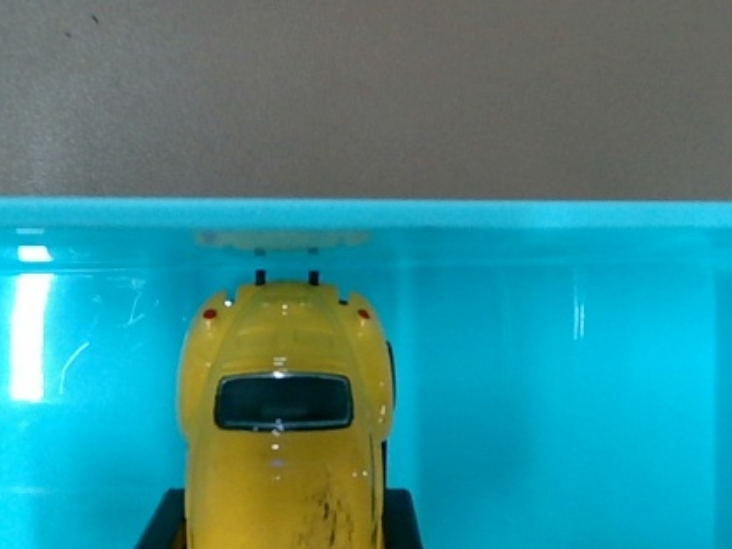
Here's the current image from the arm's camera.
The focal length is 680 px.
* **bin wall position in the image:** x=582, y=349
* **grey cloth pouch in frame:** No
